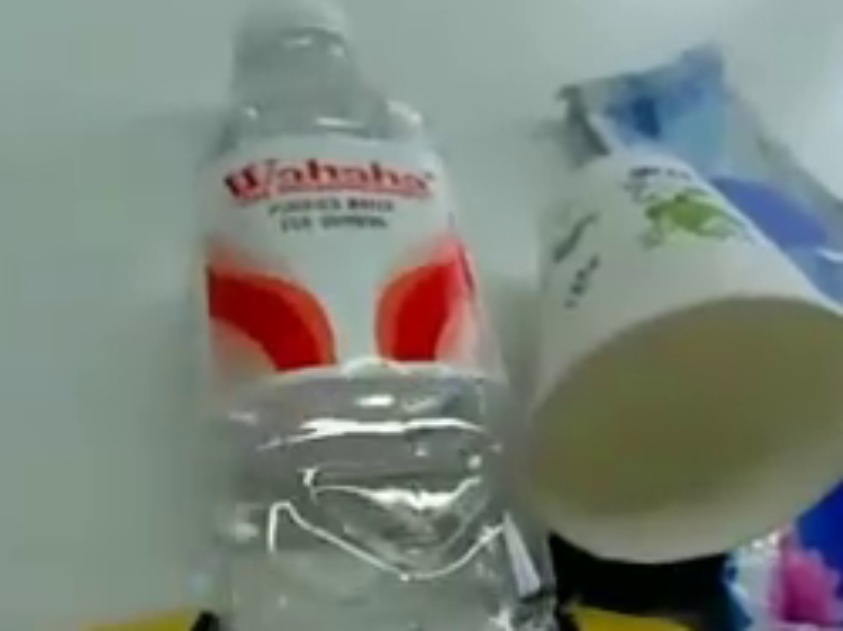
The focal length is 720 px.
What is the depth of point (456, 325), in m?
0.11
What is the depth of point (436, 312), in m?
0.11
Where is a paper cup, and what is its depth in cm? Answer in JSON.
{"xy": [706, 396], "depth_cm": 11.1}
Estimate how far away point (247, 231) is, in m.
0.12
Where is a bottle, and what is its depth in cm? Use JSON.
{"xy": [382, 595], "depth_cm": 9.9}
